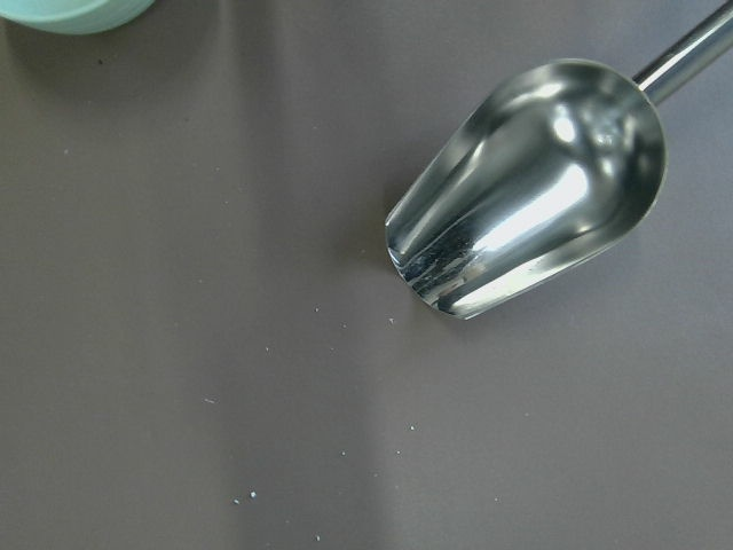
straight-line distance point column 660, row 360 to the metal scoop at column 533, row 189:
120 mm
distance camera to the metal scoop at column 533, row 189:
275 mm
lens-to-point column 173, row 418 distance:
317 mm
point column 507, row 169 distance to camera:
274 mm
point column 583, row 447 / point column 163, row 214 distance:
278 mm
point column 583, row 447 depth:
296 mm
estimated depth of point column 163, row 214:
318 mm
